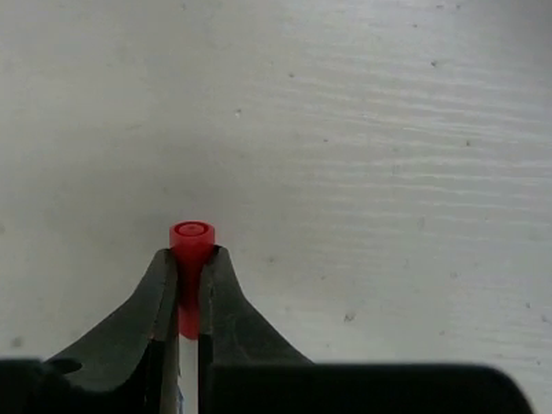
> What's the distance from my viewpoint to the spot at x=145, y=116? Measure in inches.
7.0 inches
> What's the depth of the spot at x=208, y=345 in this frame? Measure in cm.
8.4 centimeters
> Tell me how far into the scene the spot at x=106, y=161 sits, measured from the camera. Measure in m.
0.181 meters
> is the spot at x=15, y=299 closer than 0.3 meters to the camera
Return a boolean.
true
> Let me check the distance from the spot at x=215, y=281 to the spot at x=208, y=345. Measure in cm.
3.3 centimeters
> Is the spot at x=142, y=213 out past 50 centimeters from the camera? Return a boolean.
false
